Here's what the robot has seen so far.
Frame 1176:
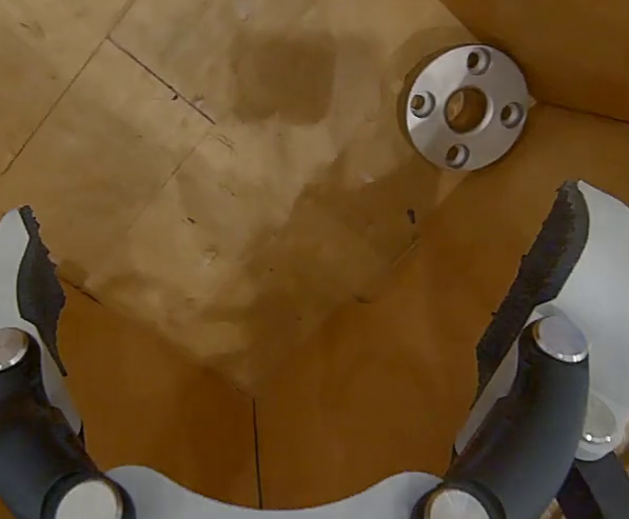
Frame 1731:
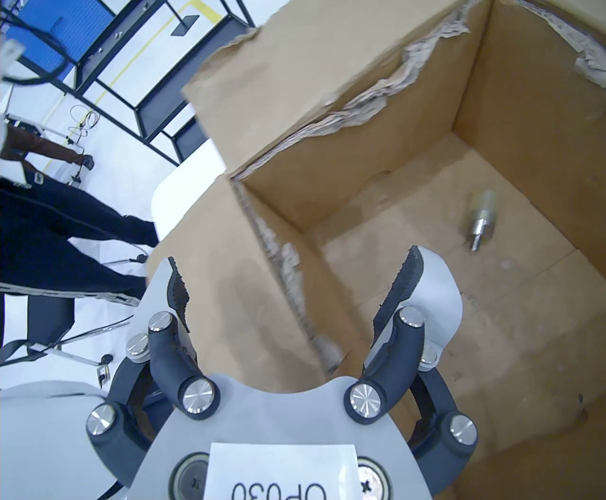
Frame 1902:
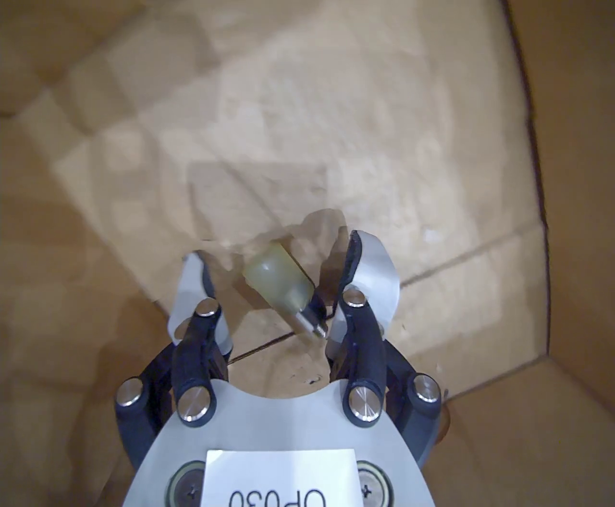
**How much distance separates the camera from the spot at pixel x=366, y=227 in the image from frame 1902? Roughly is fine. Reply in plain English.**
Roughly 594 mm.

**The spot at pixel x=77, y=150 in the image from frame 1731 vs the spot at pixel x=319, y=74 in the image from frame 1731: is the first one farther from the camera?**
yep

